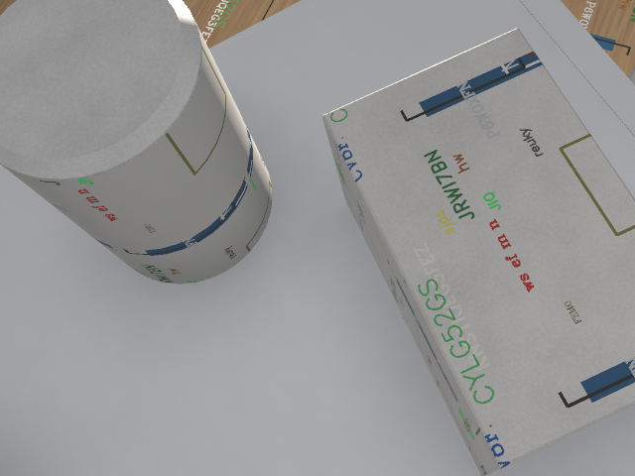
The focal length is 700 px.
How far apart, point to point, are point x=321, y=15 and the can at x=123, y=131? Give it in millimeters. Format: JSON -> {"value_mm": 169}
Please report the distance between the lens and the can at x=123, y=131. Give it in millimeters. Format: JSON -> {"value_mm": 198}
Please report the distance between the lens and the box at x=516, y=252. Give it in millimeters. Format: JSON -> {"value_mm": 207}
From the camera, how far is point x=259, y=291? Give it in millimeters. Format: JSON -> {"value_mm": 292}
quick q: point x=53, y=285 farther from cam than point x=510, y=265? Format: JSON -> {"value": true}
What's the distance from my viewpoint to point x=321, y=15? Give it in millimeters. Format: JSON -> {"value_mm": 338}
